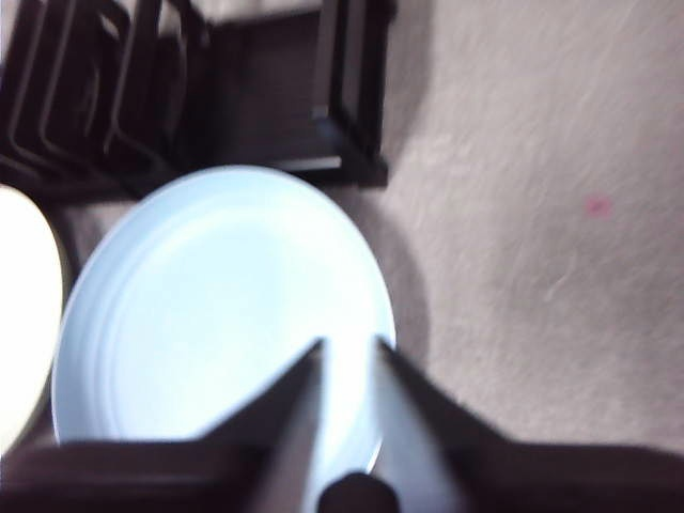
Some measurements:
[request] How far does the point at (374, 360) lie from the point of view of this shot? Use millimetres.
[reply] 118 mm
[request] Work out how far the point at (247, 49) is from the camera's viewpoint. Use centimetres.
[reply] 31.0 cm
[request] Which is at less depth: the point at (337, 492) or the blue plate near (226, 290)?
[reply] the point at (337, 492)
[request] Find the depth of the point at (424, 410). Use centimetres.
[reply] 9.0 cm
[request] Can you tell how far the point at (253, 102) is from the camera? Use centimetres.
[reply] 29.8 cm
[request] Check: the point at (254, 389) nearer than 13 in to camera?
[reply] yep
